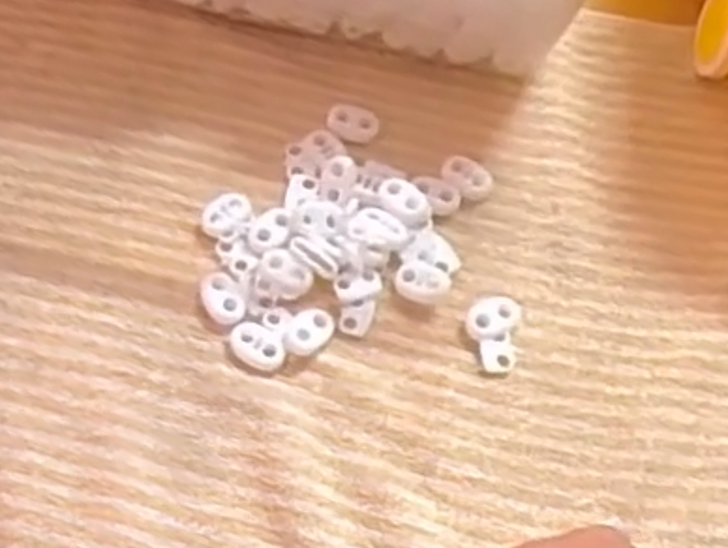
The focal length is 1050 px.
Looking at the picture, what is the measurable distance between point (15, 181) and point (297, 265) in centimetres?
12.2

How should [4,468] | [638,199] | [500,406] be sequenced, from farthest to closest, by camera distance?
[638,199], [500,406], [4,468]

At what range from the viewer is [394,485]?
0.382 metres

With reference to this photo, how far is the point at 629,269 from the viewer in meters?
0.441

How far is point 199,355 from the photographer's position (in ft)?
1.308

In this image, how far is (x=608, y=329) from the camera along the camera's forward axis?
42.6cm

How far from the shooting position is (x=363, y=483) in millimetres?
380

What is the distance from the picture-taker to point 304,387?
39.7 centimetres

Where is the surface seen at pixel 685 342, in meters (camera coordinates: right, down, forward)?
(0.126, 0.028, 0.427)

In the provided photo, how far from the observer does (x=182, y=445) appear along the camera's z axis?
0.381 m

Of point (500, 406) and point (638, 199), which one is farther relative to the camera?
point (638, 199)

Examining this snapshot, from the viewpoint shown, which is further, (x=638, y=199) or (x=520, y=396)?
(x=638, y=199)

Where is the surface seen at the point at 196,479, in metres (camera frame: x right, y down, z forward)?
(-0.061, 0.075, 0.375)

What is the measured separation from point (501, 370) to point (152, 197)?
15.8cm

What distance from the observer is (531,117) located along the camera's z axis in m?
0.466

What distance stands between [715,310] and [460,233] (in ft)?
0.345

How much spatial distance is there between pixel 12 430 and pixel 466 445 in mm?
168

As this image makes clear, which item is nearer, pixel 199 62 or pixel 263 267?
pixel 263 267

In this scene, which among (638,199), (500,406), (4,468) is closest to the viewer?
(4,468)

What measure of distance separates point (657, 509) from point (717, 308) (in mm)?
90

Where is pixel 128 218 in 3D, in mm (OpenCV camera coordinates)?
(-96, -23, 426)

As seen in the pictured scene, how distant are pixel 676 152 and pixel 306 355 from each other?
0.617ft

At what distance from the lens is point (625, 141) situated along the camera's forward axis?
467 millimetres
